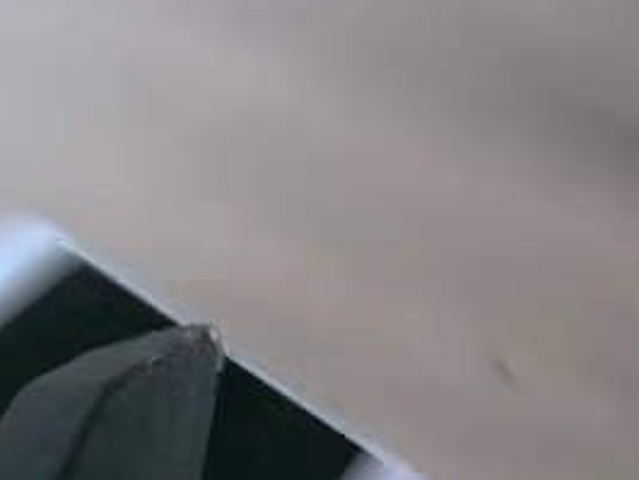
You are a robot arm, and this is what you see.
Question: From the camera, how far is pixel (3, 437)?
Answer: 2.8 inches.

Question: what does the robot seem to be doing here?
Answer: it's hard to tell, but the gripper seems to be moving close over a pale surface.

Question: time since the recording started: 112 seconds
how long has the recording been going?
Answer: it's been going for 112 seconds.

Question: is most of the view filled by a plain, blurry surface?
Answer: yes, it is

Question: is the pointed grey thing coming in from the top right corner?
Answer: no, it's at the bottom left

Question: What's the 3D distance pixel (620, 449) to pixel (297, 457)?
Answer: 2.7 inches.

